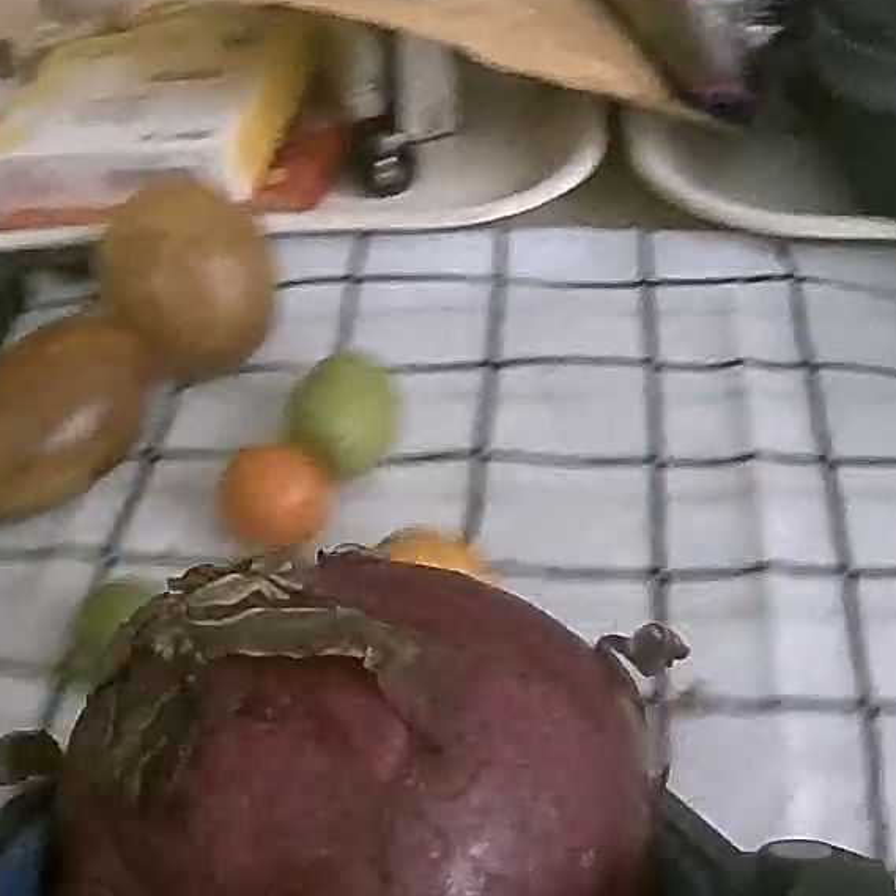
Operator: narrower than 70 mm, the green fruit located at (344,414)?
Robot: Yes.
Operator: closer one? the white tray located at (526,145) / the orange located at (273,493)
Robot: orange
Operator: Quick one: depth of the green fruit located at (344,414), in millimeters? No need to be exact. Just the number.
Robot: 301
